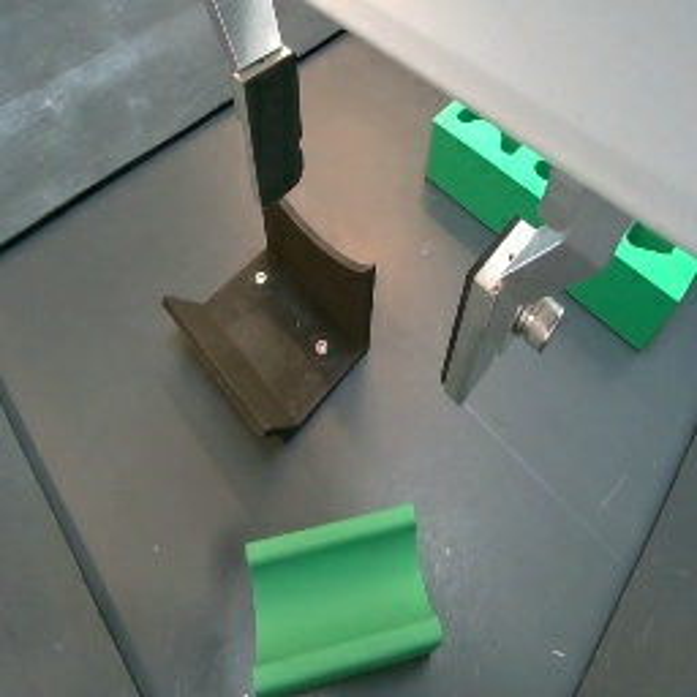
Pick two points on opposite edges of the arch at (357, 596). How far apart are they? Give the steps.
Physical span ≈ 9.9 cm
Endpoints: (257, 621), (424, 580)
Span in pixels = √((424 − 257)² + (621 − 580)²) = 172 px
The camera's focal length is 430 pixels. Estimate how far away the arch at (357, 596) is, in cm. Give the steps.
Depth = focal length × physical span / span in pixels = 430 × 9.9 / 172 = 24.8 cm
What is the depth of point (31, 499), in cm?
27.4
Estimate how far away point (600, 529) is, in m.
0.283
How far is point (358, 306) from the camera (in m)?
0.312
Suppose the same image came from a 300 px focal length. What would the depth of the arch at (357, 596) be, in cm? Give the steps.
Depth = focal length × physical span / span in pixels = 300 × 9.9 / 172 = 17.3 cm
